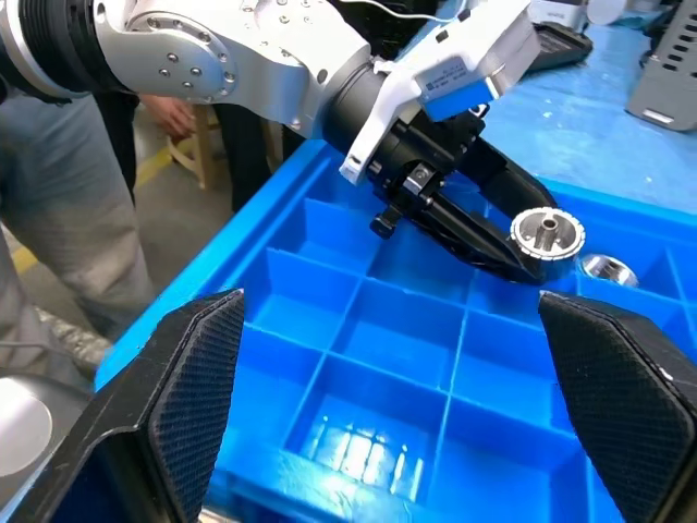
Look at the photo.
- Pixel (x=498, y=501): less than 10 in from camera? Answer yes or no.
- yes
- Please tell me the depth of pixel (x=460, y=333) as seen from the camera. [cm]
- Looks like 20.4 cm.
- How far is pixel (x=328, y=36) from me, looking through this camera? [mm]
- Roughly 205 mm.
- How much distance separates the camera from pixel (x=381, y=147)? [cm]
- The camera is 20.2 cm from pixel (x=381, y=147).
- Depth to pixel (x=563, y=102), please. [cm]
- The depth is 48.5 cm.
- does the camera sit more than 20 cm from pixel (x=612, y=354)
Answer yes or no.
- no
